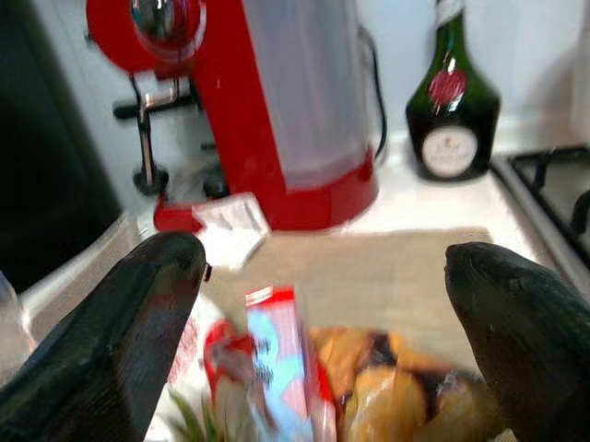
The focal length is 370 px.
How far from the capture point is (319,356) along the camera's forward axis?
0.17 m

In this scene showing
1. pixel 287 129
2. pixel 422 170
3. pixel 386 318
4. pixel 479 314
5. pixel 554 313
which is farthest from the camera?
pixel 422 170

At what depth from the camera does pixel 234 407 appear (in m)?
0.15

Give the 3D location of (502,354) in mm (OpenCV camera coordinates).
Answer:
(42, 28, 75)

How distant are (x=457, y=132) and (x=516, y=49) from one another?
5.44 inches

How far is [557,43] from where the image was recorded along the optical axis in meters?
0.40

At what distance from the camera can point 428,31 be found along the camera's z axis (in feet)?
1.40

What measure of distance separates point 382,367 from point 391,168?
33.2 centimetres

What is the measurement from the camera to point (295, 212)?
0.35m

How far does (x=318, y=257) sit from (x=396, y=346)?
147 millimetres

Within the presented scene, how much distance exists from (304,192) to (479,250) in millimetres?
260

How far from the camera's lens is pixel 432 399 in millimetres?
148

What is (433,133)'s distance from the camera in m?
0.38

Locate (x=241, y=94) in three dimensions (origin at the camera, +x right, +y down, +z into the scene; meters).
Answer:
(-0.045, -0.102, 0.318)

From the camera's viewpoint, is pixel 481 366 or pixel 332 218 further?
pixel 332 218

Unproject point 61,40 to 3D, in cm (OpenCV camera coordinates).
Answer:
(-35.6, -26.5, 56.8)

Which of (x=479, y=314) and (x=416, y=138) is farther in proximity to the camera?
(x=416, y=138)

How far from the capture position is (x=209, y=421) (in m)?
0.15

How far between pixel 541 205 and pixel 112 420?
35.0cm

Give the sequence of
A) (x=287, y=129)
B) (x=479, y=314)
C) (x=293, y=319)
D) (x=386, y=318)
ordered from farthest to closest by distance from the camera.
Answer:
(x=287, y=129) → (x=386, y=318) → (x=293, y=319) → (x=479, y=314)

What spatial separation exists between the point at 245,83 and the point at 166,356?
0.901 feet

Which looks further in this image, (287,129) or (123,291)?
(287,129)

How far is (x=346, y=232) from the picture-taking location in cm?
35.1
